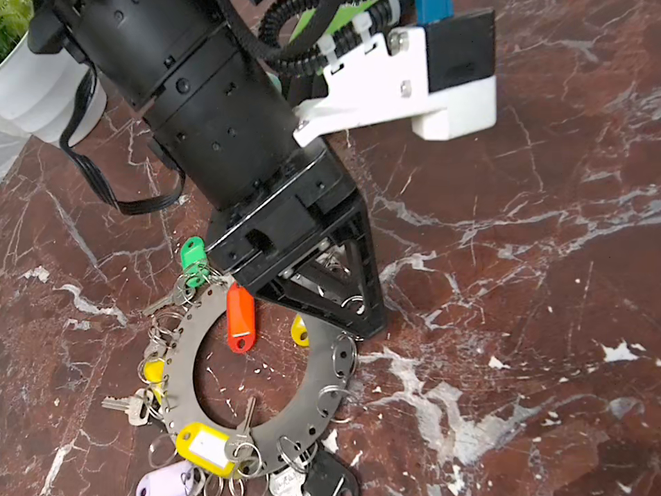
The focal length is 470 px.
### What's the depth of the lilac tag at (165, 485) in this frame, in centimeters?
27.3 centimetres

### Which is closer: the red tag at (241, 320), the black tag at (331, 483)?
the black tag

### From this vantage point, how far off is the yellow tag at (203, 448), in centimeters?
26.6 centimetres

### Determine whether the spot at (147, 270) is located at a distance greater than 53 centimetres from the camera. Reply YES or NO.
NO

### Is the spot at (91, 395) more than 80 centimetres from where the picture was taken? Reply YES or NO.
NO

